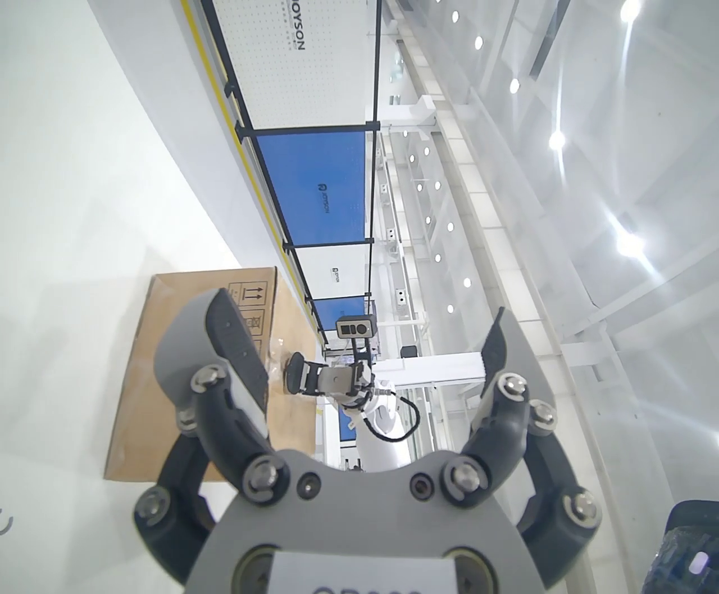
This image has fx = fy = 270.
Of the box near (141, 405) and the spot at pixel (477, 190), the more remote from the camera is the spot at pixel (477, 190).
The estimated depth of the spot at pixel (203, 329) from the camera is 8.5 cm.
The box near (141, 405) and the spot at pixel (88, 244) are 17.2 cm apart.
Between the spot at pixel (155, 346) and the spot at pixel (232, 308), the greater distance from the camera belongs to the spot at pixel (155, 346).
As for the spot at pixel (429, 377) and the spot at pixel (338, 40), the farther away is the spot at pixel (429, 377).
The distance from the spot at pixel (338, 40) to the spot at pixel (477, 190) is 536.9 cm.
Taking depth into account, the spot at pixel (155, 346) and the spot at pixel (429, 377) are 553.3 cm apart.
